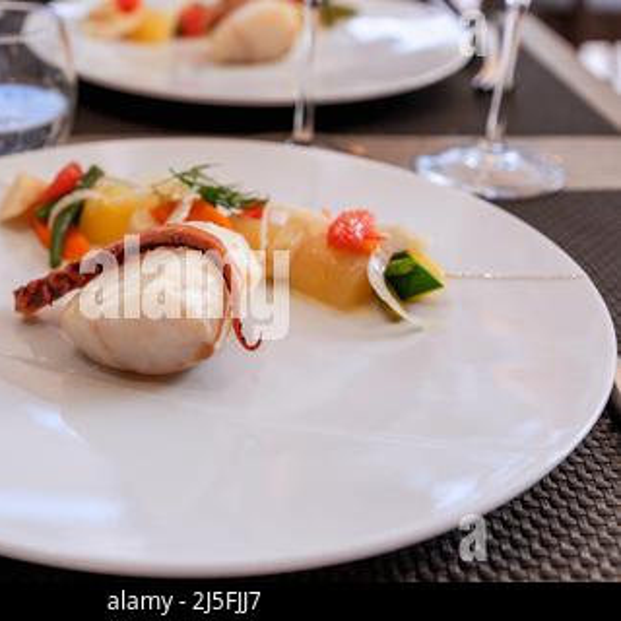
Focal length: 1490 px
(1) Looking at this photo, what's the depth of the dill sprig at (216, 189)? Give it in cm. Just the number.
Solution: 60
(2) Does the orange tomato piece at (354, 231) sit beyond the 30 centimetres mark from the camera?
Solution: Yes
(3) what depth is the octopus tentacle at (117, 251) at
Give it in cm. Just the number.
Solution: 54
